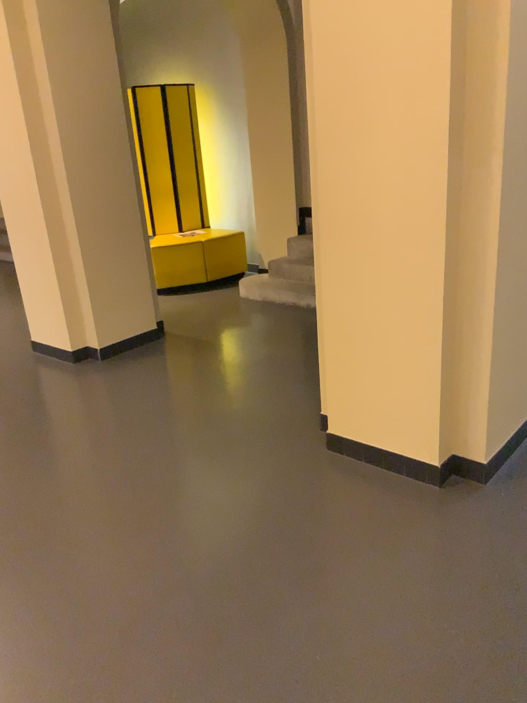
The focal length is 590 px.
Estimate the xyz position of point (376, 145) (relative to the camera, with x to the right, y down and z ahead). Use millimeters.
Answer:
(411, -715, 2115)

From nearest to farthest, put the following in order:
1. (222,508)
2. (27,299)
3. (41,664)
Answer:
1. (41,664)
2. (222,508)
3. (27,299)

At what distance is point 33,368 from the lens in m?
4.09

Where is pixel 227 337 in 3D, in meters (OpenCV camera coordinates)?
(-0.26, -0.04, 4.39)

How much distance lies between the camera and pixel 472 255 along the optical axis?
2113mm

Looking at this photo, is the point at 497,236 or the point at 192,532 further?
the point at 192,532

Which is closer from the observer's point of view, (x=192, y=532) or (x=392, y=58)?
(x=392, y=58)

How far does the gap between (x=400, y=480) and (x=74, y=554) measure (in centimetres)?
132

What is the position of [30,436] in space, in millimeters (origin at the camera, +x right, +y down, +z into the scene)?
(-1228, 491, 3098)

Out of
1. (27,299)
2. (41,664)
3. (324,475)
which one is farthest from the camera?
(27,299)

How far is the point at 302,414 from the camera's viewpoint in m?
3.08

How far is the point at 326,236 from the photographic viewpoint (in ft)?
7.72

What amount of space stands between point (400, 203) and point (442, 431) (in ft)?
2.98

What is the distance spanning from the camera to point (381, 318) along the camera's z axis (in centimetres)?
233

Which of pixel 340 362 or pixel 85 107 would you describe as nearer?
pixel 340 362

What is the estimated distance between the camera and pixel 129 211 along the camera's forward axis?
13.4 feet

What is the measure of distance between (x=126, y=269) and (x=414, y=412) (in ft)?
8.32

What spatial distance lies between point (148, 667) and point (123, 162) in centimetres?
322

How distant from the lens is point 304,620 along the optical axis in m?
1.78

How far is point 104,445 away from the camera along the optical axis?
9.64ft

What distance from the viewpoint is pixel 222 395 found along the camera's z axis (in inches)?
134

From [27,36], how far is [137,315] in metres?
1.89

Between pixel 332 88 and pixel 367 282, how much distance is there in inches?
29.0
